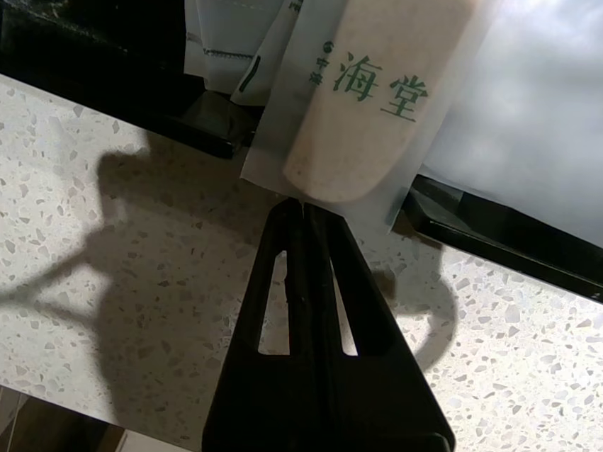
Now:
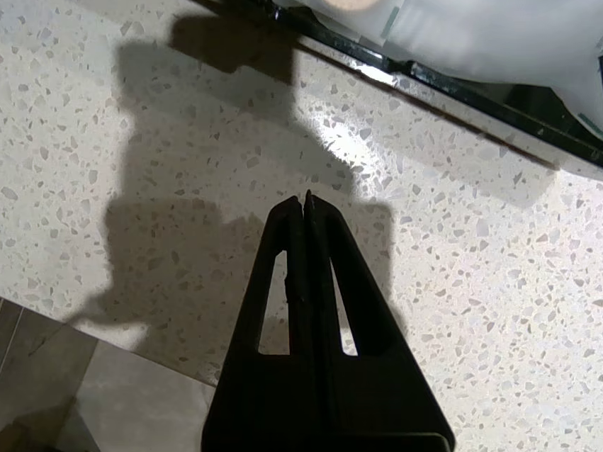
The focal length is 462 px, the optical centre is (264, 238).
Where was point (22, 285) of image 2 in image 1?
[11, 372]
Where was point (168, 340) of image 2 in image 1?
[167, 421]
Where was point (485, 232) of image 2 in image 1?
[516, 318]
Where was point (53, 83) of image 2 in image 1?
[7, 172]
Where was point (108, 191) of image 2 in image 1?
[86, 284]
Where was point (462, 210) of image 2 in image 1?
[489, 296]
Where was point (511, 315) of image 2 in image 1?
[541, 399]
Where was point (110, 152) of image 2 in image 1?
[82, 244]
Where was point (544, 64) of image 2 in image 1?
out of view
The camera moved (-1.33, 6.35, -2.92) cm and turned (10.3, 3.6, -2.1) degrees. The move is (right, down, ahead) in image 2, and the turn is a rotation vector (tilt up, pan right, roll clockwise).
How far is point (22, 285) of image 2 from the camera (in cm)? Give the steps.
Same point in image 1: (11, 372)
Lens distortion: small
Without the rotation = (11, 372) rotated by (-10.3, -3.6, 2.1) degrees = (-56, 464)
Parallax in y = 464 - 285 = 179 px
Pixels from centre = 464 - 238 = 226 px
Depth = (focal length * move down - pixels from centre * move ahead) / parallax = (462 * 6.35 - 226 * (-2.92)) / 179 = (2933.7 - (-659.92)) / 179 = 3593.62 / 179 = 20.1 cm
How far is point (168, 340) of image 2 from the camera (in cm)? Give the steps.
Same point in image 1: (167, 421)
Lens distortion: small
Without the rotation = (167, 421) rotated by (-10.3, -3.6, 2.1) degrees = (116, 525)
Parallax in y = 525 - 340 = 185 px
Pixels from centre = 525 - 238 = 287 px
Depth = (focal length * move down - pixels from centre * move ahead) / parallax = (462 * 6.35 - 287 * (-2.92)) / 185 = (2933.7 - (-838.04)) / 185 = 3771.74 / 185 = 20.4 cm
